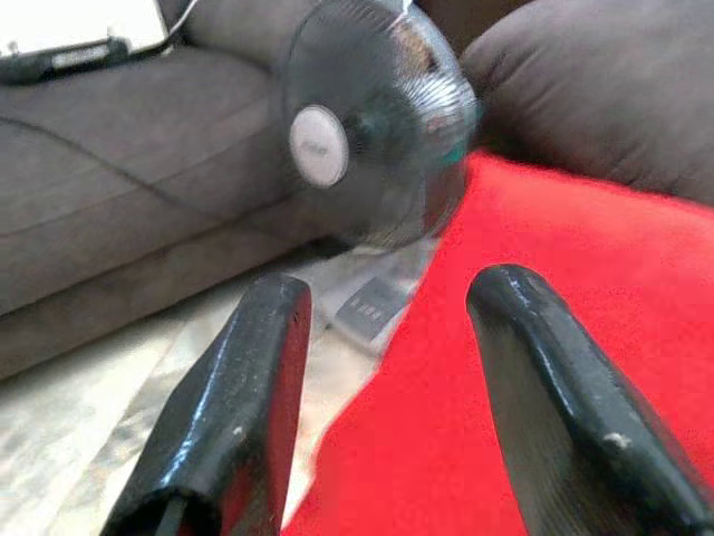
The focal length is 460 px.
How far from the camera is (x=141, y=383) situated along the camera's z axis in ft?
2.612

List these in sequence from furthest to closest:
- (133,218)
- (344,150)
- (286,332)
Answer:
(133,218)
(344,150)
(286,332)

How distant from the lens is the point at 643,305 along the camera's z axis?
28.6 cm

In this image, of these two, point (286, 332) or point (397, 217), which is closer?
point (286, 332)

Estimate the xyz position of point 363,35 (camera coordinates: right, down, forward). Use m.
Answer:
(0.002, -0.274, 0.546)

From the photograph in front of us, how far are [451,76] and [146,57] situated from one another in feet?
2.023

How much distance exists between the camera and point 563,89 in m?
0.354

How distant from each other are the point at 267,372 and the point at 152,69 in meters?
0.848

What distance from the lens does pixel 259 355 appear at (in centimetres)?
6.6

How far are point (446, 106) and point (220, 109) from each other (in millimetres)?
379

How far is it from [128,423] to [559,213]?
72.2 centimetres

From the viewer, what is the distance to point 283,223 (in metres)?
0.873

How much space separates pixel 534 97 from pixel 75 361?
88.2 cm

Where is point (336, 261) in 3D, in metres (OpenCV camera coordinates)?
(-0.055, -0.004, 1.001)

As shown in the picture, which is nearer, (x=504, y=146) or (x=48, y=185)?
(x=504, y=146)

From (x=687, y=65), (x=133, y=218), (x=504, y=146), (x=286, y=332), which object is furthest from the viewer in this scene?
(x=133, y=218)

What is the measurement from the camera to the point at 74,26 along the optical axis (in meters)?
0.809

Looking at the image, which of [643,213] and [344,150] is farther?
[344,150]

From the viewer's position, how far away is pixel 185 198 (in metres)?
0.712

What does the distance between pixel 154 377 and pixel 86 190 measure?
35.1 centimetres

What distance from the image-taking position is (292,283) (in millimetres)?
91

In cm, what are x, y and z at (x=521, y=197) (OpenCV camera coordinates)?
(12.8, -5.3, 36.3)

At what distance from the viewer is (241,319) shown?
0.074 m
